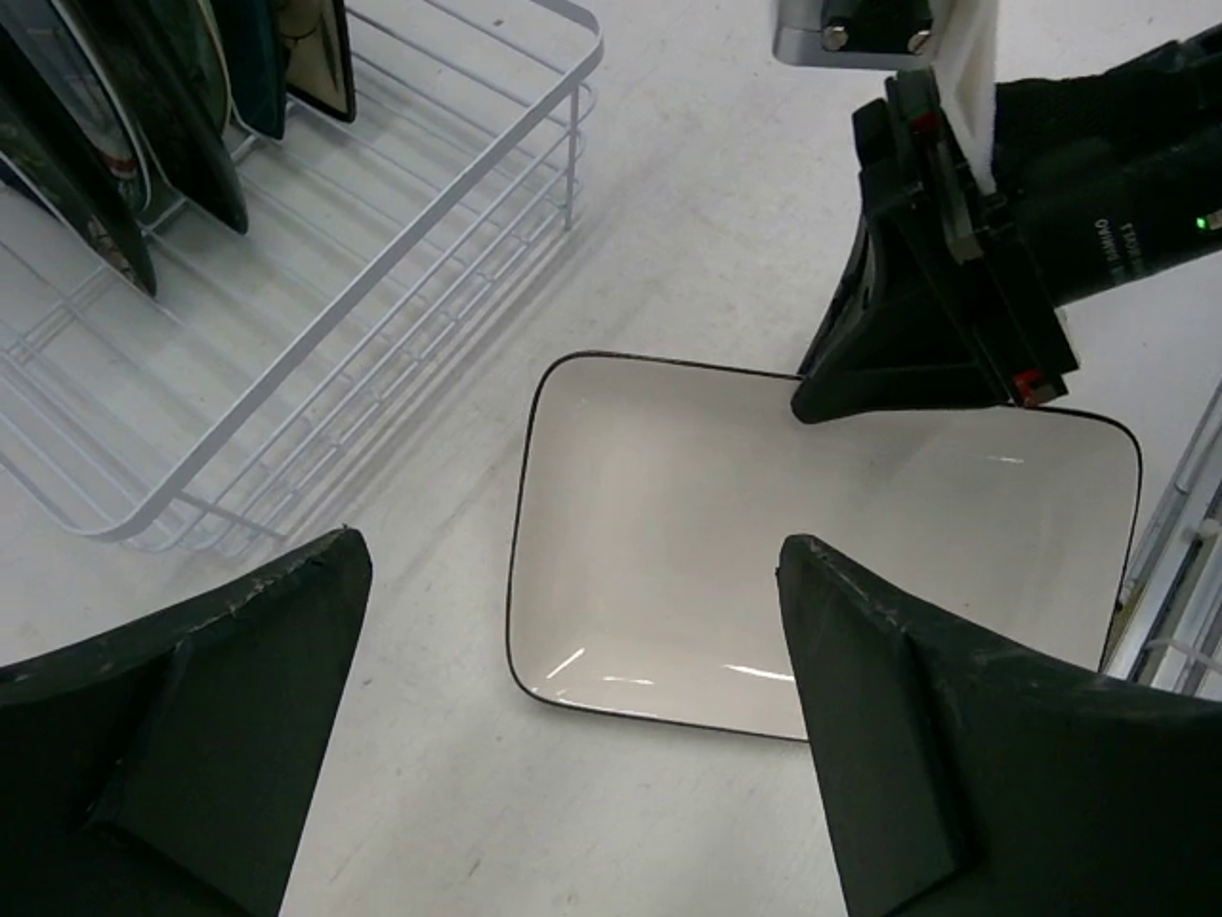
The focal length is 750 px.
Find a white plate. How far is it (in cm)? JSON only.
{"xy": [673, 476], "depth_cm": 33.9}
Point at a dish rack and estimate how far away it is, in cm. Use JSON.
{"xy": [184, 419], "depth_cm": 40.1}
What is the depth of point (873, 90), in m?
0.468
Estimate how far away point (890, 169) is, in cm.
21.4
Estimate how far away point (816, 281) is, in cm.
42.1
